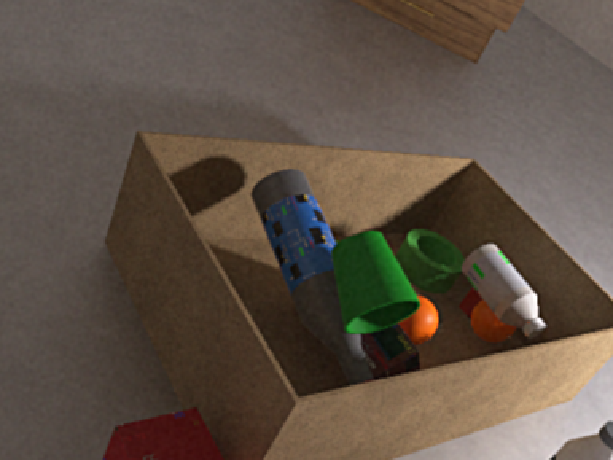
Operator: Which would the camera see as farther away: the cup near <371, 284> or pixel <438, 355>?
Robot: Pixel <438, 355>
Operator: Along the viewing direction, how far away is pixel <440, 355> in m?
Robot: Around 0.979 m
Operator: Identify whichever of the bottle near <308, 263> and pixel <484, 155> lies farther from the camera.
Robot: Pixel <484, 155>
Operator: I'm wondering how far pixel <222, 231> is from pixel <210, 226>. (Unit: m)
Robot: Around 0.023 m
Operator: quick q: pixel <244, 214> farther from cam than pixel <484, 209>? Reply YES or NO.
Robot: NO
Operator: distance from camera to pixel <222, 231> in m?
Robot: Around 0.990 m
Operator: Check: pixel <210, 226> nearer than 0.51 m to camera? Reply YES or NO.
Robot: NO
